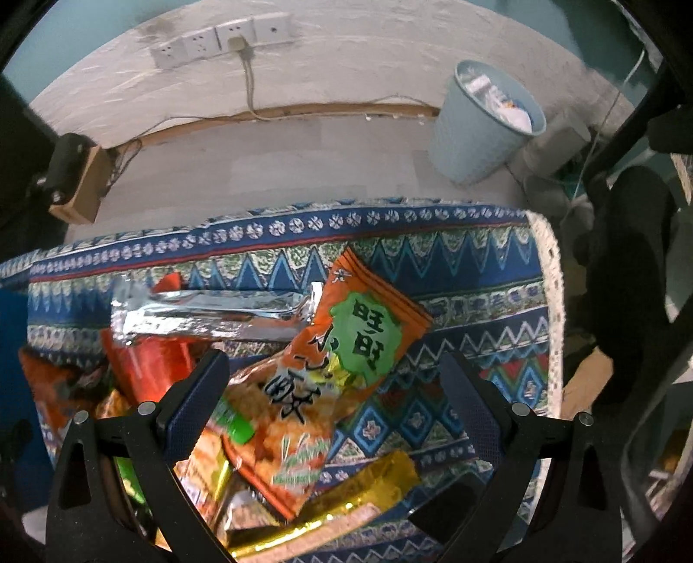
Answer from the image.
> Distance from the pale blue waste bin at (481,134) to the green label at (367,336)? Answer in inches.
20.8
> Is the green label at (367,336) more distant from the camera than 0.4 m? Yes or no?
no
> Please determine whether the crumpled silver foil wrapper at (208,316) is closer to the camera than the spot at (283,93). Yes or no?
yes
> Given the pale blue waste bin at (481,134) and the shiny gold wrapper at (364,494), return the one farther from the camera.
pale blue waste bin
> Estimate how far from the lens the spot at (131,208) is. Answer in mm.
602
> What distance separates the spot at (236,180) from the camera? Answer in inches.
24.6
